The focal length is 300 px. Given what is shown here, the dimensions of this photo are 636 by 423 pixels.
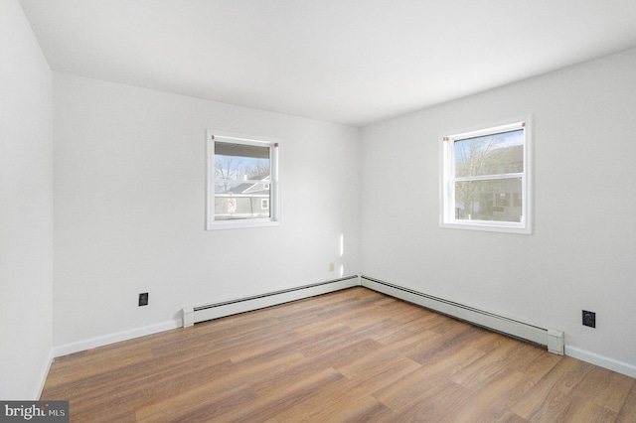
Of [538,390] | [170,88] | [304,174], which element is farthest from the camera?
[304,174]

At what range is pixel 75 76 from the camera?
105 inches

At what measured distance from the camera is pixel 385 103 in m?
3.59

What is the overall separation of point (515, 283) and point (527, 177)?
3.46 ft

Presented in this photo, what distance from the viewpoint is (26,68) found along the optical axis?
1879 millimetres

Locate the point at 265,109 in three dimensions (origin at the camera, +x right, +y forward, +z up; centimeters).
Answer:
(-66, 377, 129)

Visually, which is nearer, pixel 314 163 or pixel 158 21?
pixel 158 21

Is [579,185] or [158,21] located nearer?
[158,21]

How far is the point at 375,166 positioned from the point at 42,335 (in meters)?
4.07

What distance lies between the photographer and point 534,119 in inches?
110

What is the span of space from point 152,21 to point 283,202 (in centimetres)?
243

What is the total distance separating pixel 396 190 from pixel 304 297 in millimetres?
1986

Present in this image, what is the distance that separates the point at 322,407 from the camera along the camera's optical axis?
1962mm

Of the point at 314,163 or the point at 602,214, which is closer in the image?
the point at 602,214

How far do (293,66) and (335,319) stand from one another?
269cm

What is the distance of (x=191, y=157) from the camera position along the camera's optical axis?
329 cm

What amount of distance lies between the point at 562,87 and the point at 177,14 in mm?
3136

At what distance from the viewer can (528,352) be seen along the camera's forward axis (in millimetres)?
2641

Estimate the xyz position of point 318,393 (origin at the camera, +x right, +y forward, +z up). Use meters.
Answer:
(0.00, 2.11, -1.29)

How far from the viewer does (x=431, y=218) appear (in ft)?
12.3

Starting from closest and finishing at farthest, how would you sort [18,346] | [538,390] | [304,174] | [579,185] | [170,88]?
[18,346]
[538,390]
[579,185]
[170,88]
[304,174]

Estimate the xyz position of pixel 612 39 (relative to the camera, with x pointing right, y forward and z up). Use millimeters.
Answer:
(2133, 2150, 1248)

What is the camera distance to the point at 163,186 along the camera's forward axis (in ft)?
10.3
